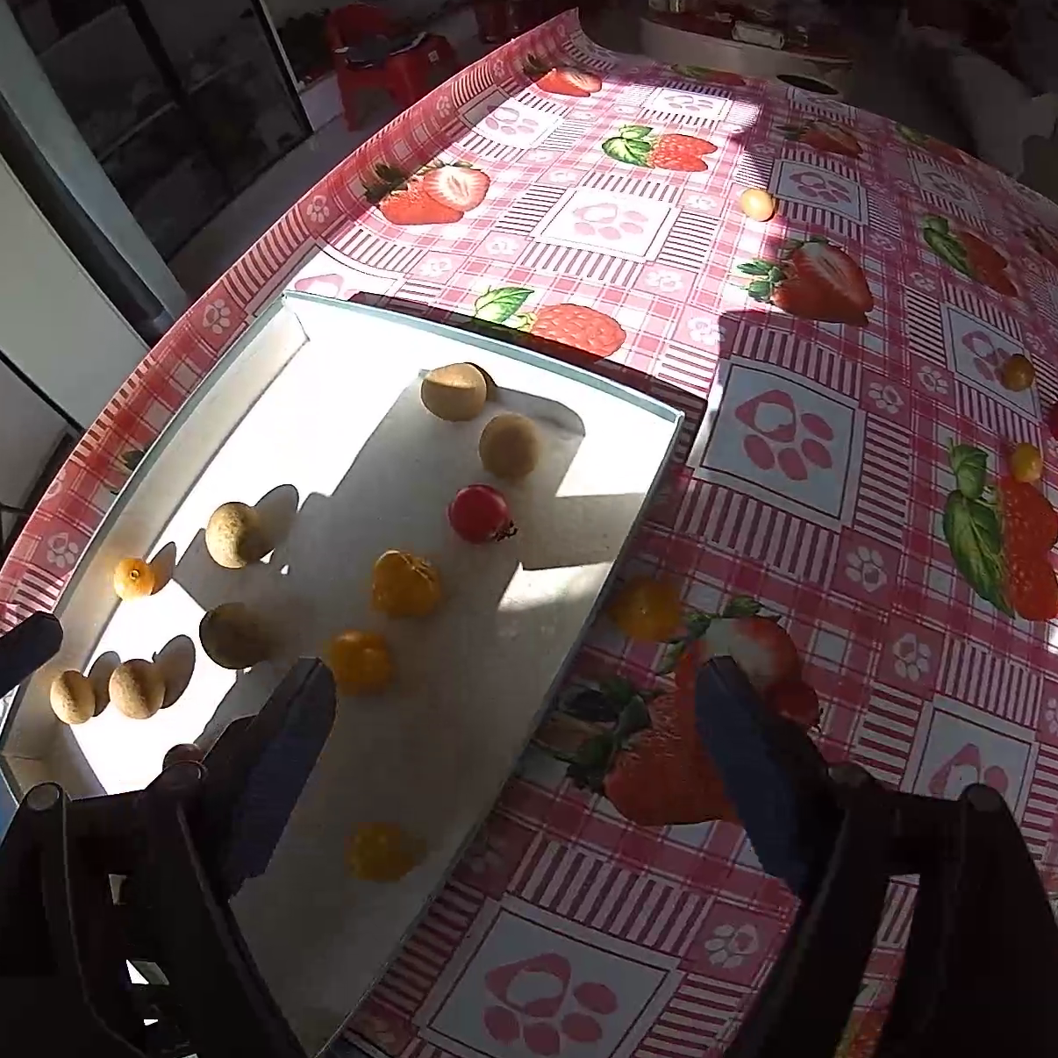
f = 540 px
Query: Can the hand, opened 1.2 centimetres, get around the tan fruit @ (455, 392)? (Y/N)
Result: N.
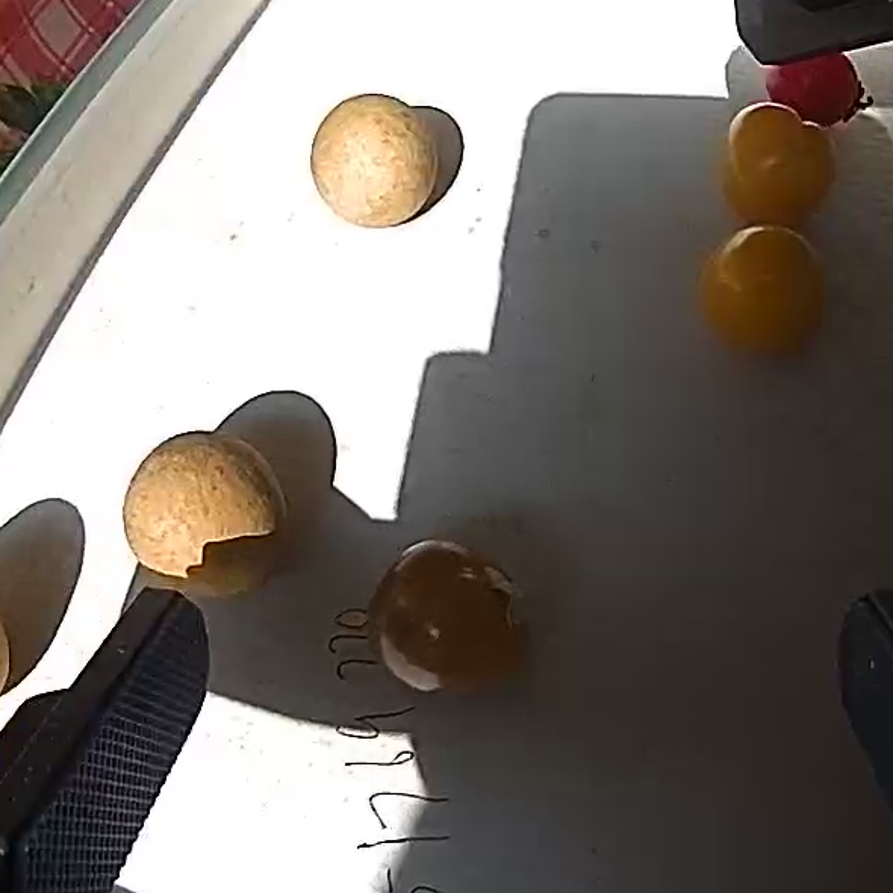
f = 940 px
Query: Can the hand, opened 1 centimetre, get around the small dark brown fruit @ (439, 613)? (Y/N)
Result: N.
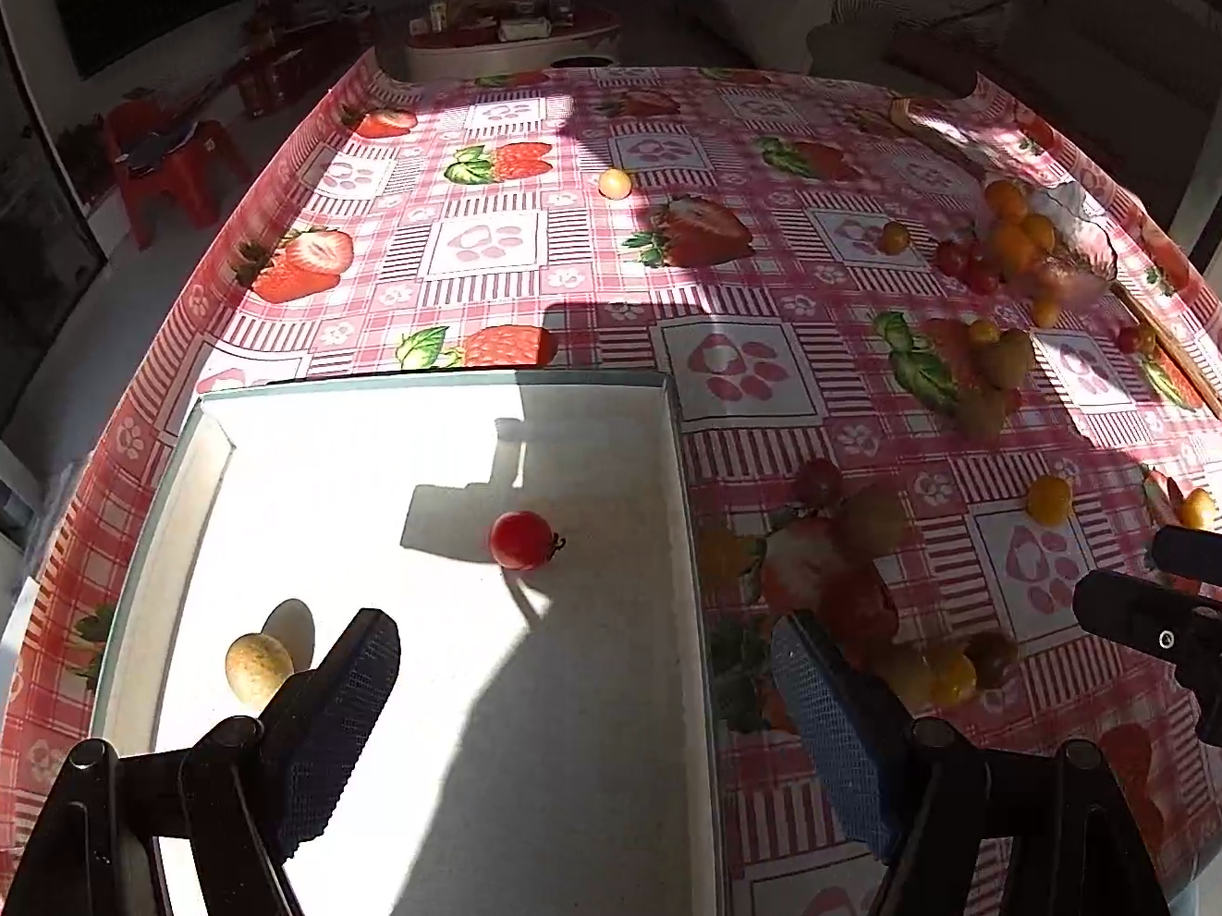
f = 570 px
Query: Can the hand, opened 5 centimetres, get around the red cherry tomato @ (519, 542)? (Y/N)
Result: Y.
